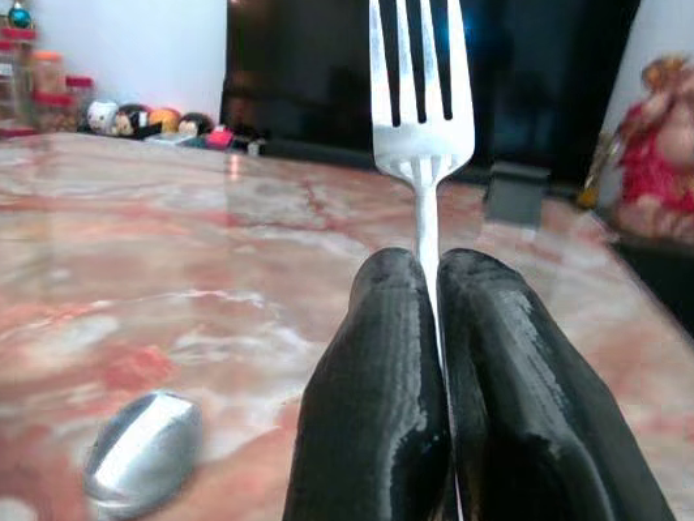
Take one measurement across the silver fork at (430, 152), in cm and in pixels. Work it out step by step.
True size ≈ 2.2 cm
Opposite edges: (375, 155), (472, 151)
Size in pixels = √((472 - 375)² + (155 - 151)²) = 97 px
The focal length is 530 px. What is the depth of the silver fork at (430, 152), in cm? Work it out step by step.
Distance = focal length × true size / size in pixels = 530 × 2.2 / 97 = 12.0 cm
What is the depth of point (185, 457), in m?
0.210
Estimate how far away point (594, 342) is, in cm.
37.1
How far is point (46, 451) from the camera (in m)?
0.218
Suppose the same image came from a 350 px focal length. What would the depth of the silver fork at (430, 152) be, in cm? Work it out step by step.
Distance = focal length × true size / size in pixels = 350 × 2.2 / 97 = 7.9 cm
